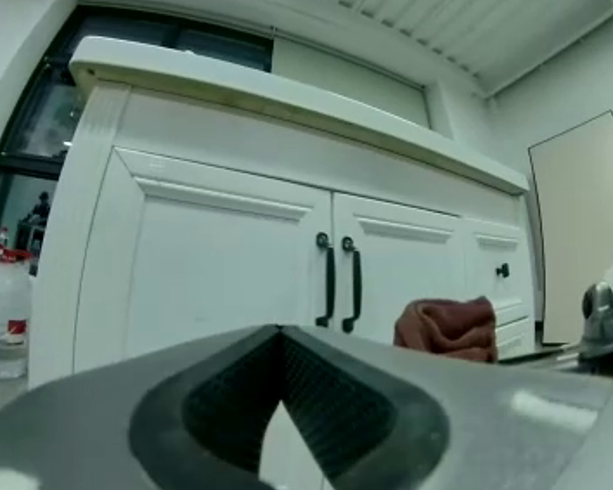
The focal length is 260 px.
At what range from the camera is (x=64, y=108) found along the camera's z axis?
1.174m

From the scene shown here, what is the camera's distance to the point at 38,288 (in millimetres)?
189

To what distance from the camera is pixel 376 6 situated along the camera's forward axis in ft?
5.670

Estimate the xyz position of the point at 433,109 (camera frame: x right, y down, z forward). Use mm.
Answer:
(1311, -1289, 2284)

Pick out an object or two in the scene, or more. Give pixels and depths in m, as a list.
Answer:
- cloth (445, 328): 0.163 m

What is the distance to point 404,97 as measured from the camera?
226.3cm

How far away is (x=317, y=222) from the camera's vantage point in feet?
1.143

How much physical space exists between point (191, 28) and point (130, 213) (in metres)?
2.303

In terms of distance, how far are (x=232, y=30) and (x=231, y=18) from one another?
0.352 feet

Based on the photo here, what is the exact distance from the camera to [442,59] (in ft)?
7.315

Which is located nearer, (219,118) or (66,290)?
(66,290)

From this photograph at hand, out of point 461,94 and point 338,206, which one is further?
point 461,94

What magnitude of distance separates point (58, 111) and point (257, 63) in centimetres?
158.3

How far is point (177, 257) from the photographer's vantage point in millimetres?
266

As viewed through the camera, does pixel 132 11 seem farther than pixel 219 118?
Yes

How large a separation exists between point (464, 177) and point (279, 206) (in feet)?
1.454

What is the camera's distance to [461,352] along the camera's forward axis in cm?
14.1

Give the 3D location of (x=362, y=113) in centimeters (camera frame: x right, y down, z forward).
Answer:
(9.2, -19.9, 36.8)
